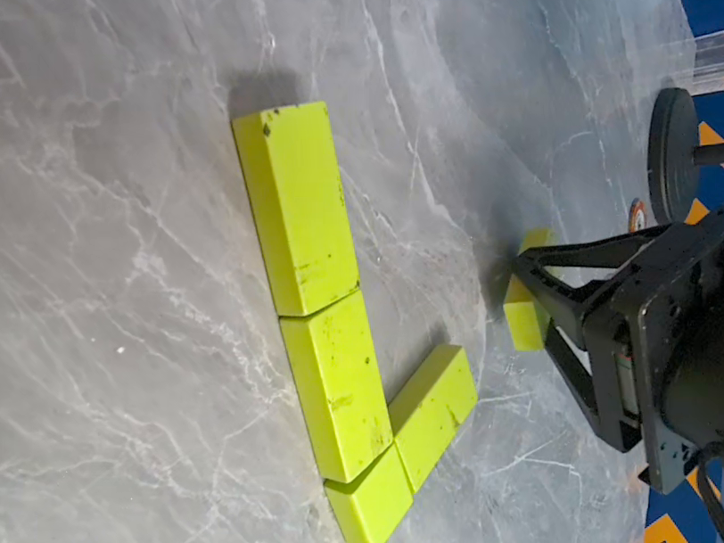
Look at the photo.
Input: Planning a pinch grasp: is the lime-green rectangular block at (287,154) narrower than the 7 cm finger gap?
[1] No [2] Yes
Output: [2]
Input: Find the depth of the lime-green rectangular block at (287,154).
[1] 18 cm [2] 31 cm
Output: [1]
